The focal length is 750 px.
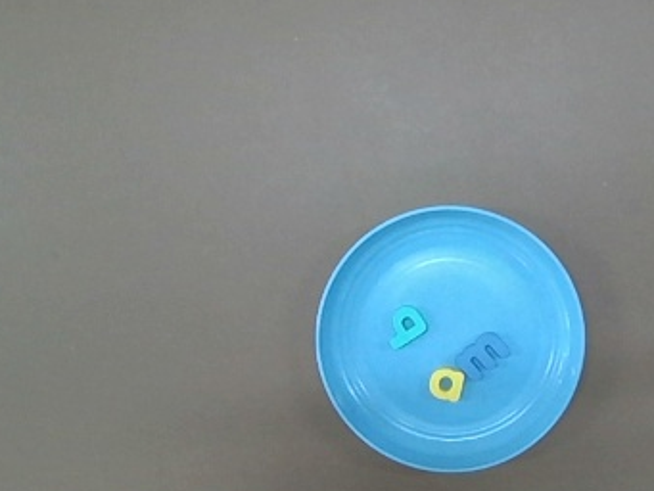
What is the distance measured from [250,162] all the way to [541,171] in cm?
22.3

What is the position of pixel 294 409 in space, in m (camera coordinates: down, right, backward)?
(0.127, -0.024, -0.585)

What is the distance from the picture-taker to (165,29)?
591 millimetres

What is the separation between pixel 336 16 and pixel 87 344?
0.321 metres

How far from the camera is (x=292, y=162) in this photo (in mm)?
578

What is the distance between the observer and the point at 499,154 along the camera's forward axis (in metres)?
0.552

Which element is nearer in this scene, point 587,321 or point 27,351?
point 587,321

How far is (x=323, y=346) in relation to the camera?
555 millimetres

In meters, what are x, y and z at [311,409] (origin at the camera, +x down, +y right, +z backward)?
(0.127, -0.011, -0.583)

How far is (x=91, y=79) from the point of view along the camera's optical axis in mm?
602

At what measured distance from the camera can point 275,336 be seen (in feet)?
1.921

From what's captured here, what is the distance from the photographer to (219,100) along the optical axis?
586 mm

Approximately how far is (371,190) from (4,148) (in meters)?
0.290

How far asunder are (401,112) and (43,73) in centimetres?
28.1

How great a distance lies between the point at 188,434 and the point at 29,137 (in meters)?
0.264

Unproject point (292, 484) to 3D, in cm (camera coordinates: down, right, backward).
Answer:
(18.7, -2.6, -58.7)

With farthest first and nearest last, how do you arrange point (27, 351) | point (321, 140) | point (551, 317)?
point (27, 351) → point (321, 140) → point (551, 317)

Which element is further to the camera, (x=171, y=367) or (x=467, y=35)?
(x=171, y=367)

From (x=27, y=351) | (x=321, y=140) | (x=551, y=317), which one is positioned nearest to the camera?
(x=551, y=317)

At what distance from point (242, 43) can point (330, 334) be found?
23.2 cm

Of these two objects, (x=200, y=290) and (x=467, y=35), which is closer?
(x=467, y=35)

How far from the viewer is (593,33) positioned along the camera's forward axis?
53.7 cm

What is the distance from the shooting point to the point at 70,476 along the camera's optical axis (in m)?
0.617
